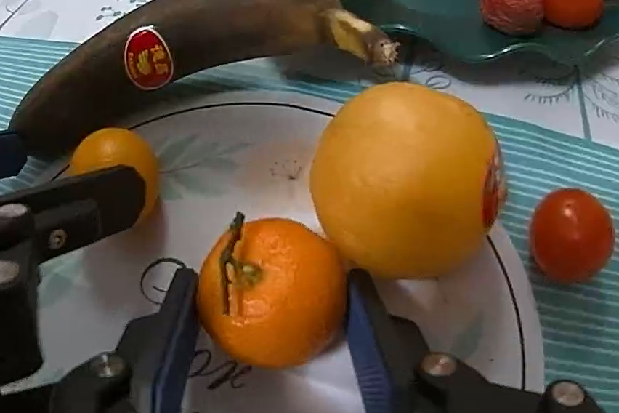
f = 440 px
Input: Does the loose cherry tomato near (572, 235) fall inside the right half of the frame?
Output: Yes.
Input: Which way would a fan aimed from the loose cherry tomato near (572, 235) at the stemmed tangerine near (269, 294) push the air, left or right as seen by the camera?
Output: Left.
